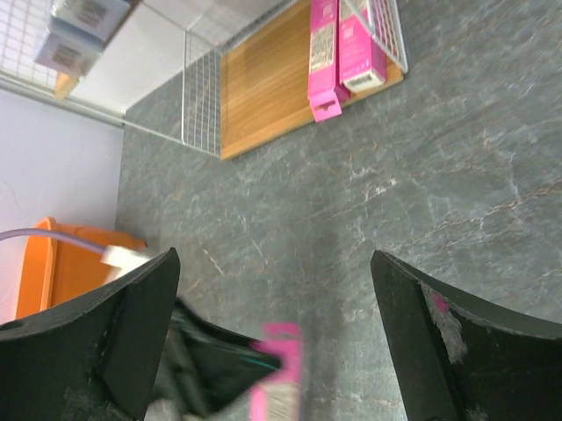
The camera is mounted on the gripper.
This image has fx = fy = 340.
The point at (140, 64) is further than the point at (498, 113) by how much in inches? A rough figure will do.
15 in
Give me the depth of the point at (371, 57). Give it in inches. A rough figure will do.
14 in
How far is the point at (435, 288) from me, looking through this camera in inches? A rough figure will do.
4 in
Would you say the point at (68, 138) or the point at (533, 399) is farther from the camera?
the point at (68, 138)
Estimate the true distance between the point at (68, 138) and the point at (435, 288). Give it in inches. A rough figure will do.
36 in
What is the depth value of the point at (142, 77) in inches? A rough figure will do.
29 in
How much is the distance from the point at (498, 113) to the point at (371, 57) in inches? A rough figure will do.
5 in
